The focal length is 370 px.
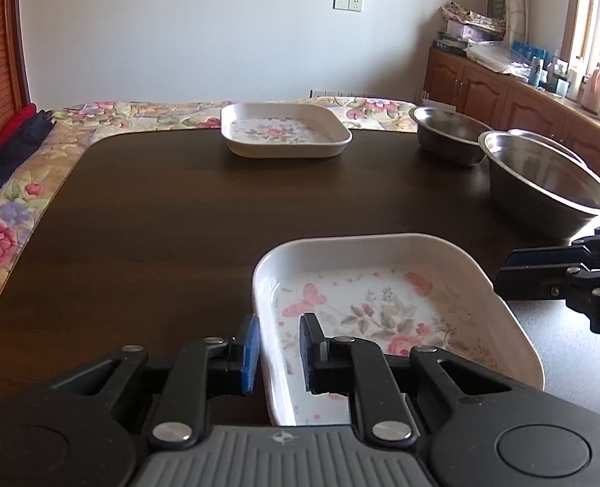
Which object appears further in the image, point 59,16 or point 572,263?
point 59,16

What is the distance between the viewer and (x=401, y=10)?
1860 mm

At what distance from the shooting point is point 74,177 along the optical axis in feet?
1.089

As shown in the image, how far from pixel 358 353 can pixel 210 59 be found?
210.4 centimetres

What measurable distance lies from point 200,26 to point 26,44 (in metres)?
1.052

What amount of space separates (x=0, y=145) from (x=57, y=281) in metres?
0.893

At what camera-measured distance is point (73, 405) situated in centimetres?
6.1

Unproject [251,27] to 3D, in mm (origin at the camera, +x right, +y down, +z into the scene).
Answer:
(-260, -1185, 1784)

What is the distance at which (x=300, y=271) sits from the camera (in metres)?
0.215

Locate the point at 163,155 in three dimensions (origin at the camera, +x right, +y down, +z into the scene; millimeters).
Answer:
(-149, -96, 379)

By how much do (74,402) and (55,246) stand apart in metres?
0.235

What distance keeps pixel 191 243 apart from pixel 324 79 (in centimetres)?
205.3

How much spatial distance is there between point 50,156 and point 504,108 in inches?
73.07

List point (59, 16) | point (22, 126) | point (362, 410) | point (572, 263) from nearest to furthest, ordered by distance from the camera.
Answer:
1. point (362, 410)
2. point (572, 263)
3. point (22, 126)
4. point (59, 16)

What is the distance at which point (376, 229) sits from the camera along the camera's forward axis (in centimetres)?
30.1

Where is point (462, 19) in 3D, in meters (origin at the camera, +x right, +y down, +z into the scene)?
(0.947, -1.283, 1.706)

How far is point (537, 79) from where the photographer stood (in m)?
1.367

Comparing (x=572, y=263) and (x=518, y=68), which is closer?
(x=572, y=263)

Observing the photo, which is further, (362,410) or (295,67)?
(295,67)

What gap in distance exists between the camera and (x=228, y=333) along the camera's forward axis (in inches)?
8.11

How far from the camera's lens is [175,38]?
5.644 feet

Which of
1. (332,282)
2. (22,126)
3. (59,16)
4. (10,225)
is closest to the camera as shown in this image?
(332,282)

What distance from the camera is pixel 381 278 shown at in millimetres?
218
